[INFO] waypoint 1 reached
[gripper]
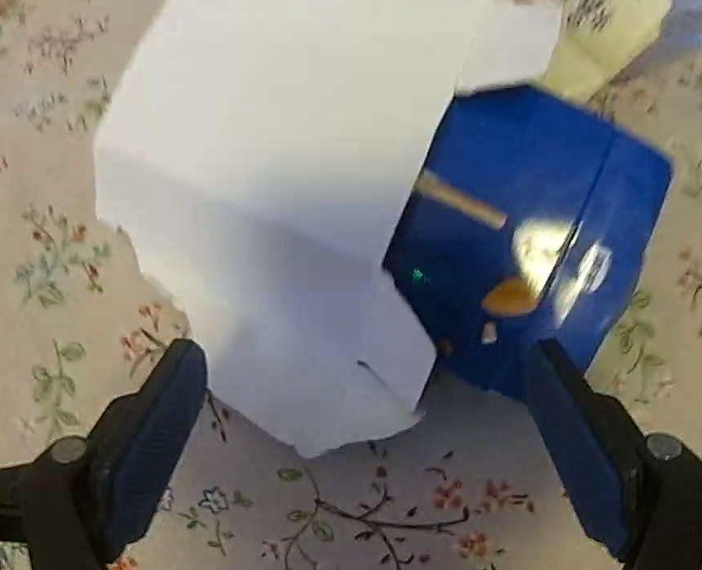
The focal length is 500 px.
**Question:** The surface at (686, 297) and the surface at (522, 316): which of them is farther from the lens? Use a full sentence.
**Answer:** Of the surface at (686, 297) and the surface at (522, 316), the more distant from the viewpoint is the surface at (686, 297).

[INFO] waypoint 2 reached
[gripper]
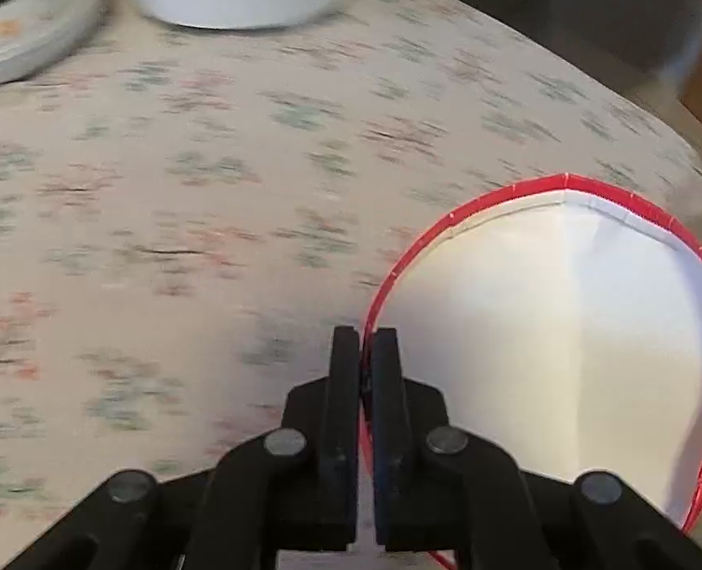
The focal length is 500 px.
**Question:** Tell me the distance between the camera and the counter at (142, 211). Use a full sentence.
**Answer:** The camera sees the counter at (142, 211) at a depth of 26.6 cm.

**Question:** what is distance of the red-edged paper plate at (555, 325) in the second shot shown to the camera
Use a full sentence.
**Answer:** The range from the camera to the red-edged paper plate at (555, 325) in the second shot shown is 13.6 cm.

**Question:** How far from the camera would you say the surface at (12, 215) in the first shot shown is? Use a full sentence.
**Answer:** The distance between the camera and the surface at (12, 215) in the first shot shown comes out to 18.3 cm.

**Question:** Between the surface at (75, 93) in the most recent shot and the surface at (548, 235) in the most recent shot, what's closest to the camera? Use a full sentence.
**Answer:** Out of the surface at (75, 93) in the most recent shot and the surface at (548, 235) in the most recent shot, closest to the camera is the surface at (548, 235) in the most recent shot.

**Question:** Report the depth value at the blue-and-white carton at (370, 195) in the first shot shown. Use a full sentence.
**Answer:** The blue-and-white carton at (370, 195) in the first shot shown appears at a camera distance of 13.5 cm.

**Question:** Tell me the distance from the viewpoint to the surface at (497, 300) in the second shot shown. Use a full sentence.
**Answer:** The distance between the camera and the surface at (497, 300) in the second shot shown comes out to 14.0 cm.

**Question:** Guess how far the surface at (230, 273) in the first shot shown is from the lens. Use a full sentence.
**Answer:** The estimated depth of the surface at (230, 273) in the first shot shown from the camera is 15.4 cm.

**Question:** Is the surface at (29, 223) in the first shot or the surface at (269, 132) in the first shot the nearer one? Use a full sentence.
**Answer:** Of the surface at (269, 132) in the first shot and the surface at (29, 223) in the first shot, the one nearer the lens is the surface at (269, 132) in the first shot.

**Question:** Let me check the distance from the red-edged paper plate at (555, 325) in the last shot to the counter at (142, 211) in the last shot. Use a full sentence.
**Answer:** Measured point to point, the red-edged paper plate at (555, 325) in the last shot and the counter at (142, 211) in the last shot are 22.7 cm apart.

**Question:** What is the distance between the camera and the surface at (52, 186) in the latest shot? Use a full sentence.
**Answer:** In camera coordinates, the surface at (52, 186) in the latest shot has a depth of 27.0 cm.

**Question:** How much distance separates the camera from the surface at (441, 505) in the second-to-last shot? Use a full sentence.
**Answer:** From where the picture was taken, the surface at (441, 505) in the second-to-last shot is about 14.8 cm away.

